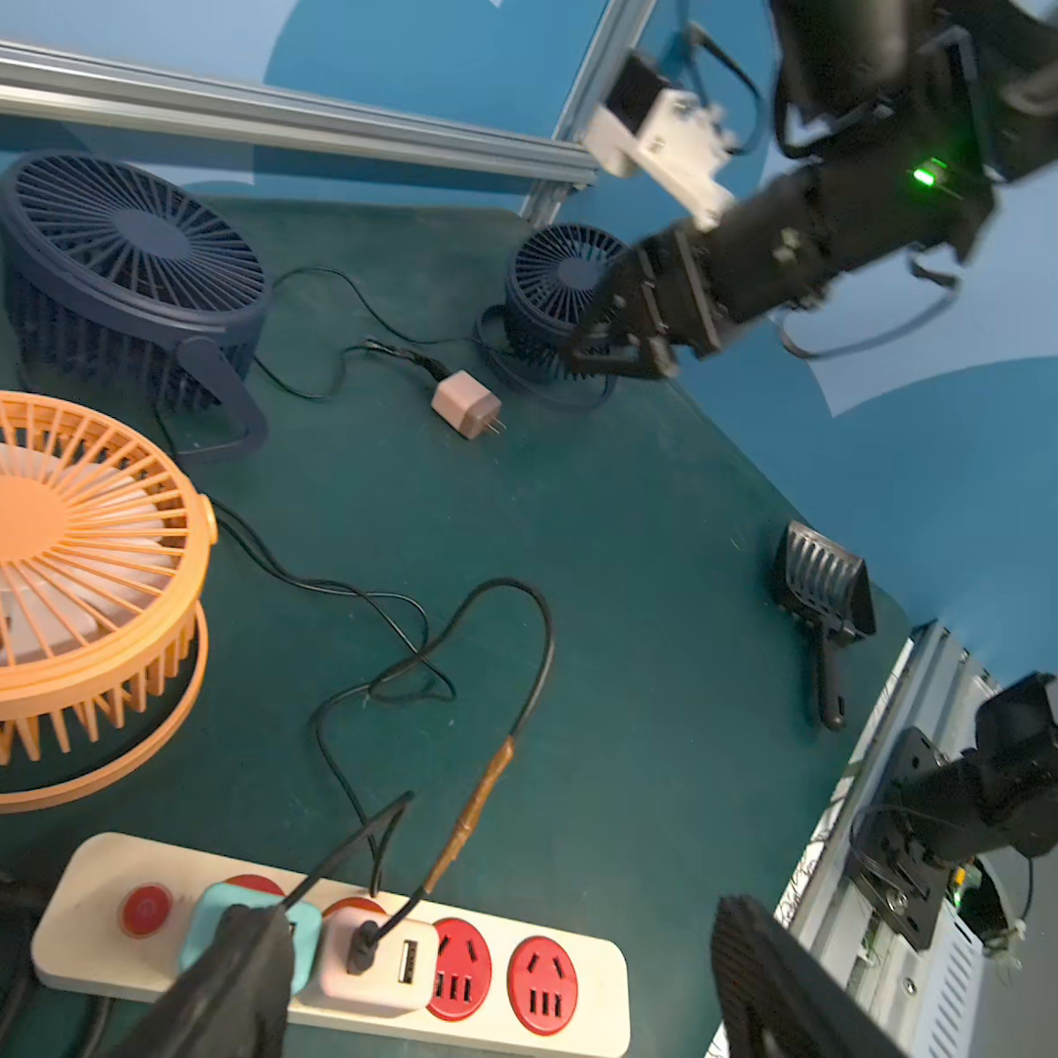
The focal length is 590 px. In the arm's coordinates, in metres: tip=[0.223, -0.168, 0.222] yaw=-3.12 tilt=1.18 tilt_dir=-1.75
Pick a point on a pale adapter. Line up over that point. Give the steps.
Pale adapter: pixel (393, 962)
Where the gripper would land: (318, 988)
Error right in the picture ≈ 0.026 m
Error up in the picture ≈ 0.008 m
Picture right, in the arm's axes = (cos(yaw), sin(yaw)) = (cos(-3.12), sin(-3.12)) = (-1.000, -0.022)
Picture up, in the arm's axes = (-sin(yaw), cos(yaw)) = (0.022, -1.000)
Move = error right × picture right + error up × picture up = 0.026 × (-1.000, -0.022) + 0.008 × (0.022, -1.000) = (-0.026, -0.009) m
New position = tip + move = (0.223, -0.168) + (-0.026, -0.009) = (0.197, -0.177) m
Length of the move = √((-0.026)² + (-0.009)²) = 0.028 m
Lined up before the move (within 0.02 m)? 0.028 ≥ 0.02, so no
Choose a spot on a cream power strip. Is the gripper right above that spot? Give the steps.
Cream power strip: pixel (572, 985)
Where the gripper would land: (318, 988)
Error right in the picture ≈ 0.122 m
Error up in the picture ≈ 0.007 m
Picture right, in the arm's axes = (cos(yaw), sin(yaw)) = (cos(-3.12), sin(-3.12)) = (-1.000, -0.022)
Picture up, in the arm's axes = (-sin(yaw), cos(yaw)) = (0.022, -1.000)
Move = error right × picture right + error up × picture up = 0.122 × (-1.000, -0.022) + 0.007 × (0.022, -1.000) = (-0.122, -0.010) m
New position = tip + move = (0.223, -0.168) + (-0.122, -0.010) = (0.101, -0.178) m
Length of the move = √((-0.122)² + (-0.010)²) = 0.122 m
Lined up (within 0.02 m)? 0.122 ≥ 0.02, so no
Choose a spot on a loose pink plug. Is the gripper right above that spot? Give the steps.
Loose pink plug: pixel (467, 405)
Where the gripper would land: (318, 988)
Error right in the picture ≈ 0.056 m
Error up in the picture ≈ 0.364 m
Picture right, in the arm's axes = (cos(yaw), sin(yaw)) = (cos(-3.12), sin(-3.12)) = (-1.000, -0.022)
Picture up, in the arm's axes = (-sin(yaw), cos(yaw)) = (0.022, -1.000)
Move = error right × picture right + error up × picture up = 0.056 × (-1.000, -0.022) + 0.364 × (0.022, -1.000) = (-0.048, -0.365) m
New position = tip + move = (0.223, -0.168) + (-0.048, -0.365) = (0.175, -0.533) m
Length of the move = √((-0.048)² + (-0.365)²) = 0.368 m
Lined up (within 0.02 m)? 0.368 ≥ 0.02, so no
